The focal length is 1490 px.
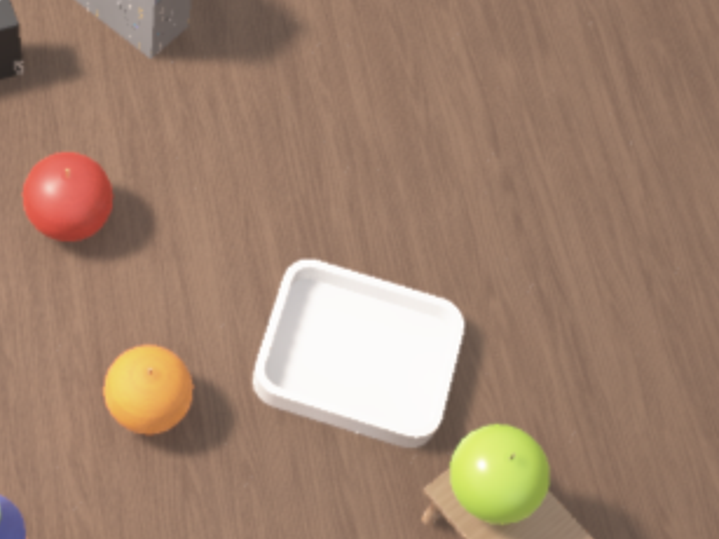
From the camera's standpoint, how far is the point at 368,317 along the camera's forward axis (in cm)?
140.8

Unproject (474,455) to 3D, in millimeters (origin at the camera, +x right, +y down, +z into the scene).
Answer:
(92, 151, 1224)

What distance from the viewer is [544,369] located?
4.644 ft

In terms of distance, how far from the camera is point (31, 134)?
1445 mm

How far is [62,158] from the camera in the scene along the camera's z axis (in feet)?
4.45

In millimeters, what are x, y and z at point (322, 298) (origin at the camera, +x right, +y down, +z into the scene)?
(-35, 28, 1409)

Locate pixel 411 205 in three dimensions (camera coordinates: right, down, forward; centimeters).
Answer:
(5.0, -6.3, 147.5)

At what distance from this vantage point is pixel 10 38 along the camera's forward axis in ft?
4.64

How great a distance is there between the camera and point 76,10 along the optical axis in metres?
1.52

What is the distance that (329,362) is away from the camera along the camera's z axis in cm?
138.1

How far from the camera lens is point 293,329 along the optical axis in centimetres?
139.0

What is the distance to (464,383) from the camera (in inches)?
54.96
